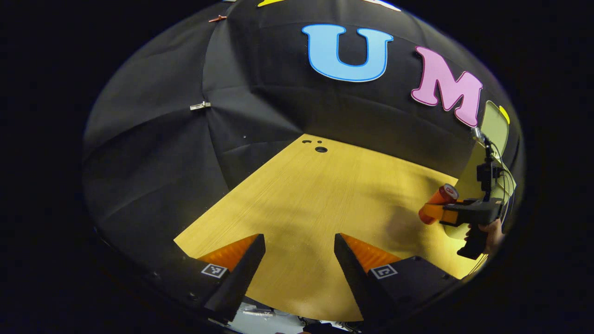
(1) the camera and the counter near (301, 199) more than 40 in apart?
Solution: no
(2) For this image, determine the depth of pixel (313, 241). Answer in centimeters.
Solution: Depth: 28.4 cm.
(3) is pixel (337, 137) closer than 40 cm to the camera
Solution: no
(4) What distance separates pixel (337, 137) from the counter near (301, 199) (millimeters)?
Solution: Best guess: 421 mm.
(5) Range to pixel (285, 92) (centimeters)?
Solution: The depth is 57.8 cm.
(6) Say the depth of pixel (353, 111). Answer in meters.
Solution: It's about 0.533 m away.
